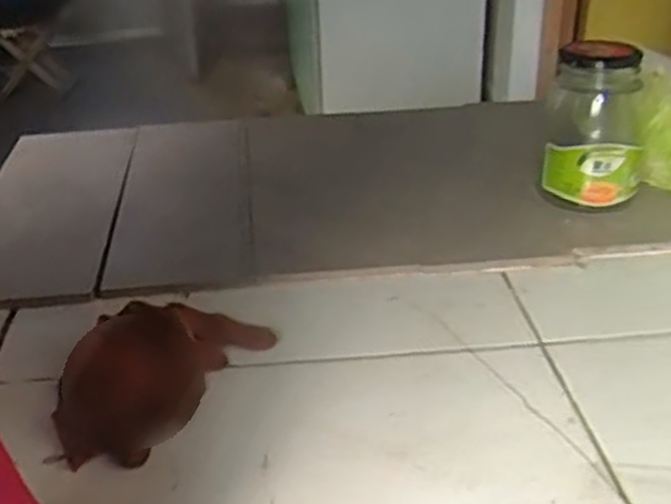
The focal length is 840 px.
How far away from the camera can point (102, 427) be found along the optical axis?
53.1cm

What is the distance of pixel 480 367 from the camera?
0.596 m

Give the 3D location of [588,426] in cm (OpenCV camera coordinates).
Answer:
(15.9, 11.0, 53.9)

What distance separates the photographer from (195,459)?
518mm

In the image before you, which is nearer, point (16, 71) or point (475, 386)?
point (475, 386)

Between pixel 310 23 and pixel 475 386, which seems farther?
pixel 310 23

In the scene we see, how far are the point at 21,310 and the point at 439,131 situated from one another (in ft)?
1.791

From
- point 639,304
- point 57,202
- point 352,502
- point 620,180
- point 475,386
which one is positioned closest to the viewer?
point 352,502

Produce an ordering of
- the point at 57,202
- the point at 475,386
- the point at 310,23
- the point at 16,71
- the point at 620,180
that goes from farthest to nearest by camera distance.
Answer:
the point at 16,71
the point at 310,23
the point at 57,202
the point at 620,180
the point at 475,386

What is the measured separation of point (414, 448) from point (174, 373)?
0.159 metres

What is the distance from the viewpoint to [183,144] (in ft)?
3.098

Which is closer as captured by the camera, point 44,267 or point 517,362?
point 517,362

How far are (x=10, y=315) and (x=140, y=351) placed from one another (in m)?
0.154

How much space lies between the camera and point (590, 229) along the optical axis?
77.3cm

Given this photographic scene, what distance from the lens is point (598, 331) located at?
63.0 cm

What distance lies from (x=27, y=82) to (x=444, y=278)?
2.282m

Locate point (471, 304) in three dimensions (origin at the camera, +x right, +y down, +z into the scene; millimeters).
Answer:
(104, 40, 653)

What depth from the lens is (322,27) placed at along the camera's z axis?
7.334 feet

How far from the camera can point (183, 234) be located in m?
0.848

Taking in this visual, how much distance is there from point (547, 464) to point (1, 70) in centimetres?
258.1

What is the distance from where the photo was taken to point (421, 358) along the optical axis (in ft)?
1.972

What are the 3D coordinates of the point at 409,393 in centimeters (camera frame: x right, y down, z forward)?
(5.0, 9.5, 57.3)

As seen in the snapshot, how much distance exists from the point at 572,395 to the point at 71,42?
246.9 centimetres
